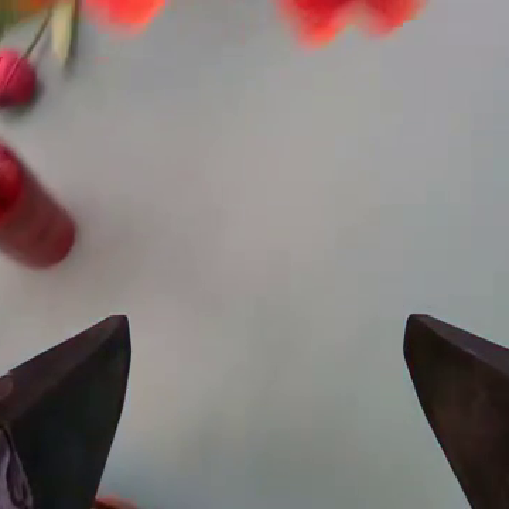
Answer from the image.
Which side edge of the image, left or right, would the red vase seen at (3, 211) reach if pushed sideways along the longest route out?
Right
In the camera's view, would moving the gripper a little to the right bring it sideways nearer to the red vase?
No
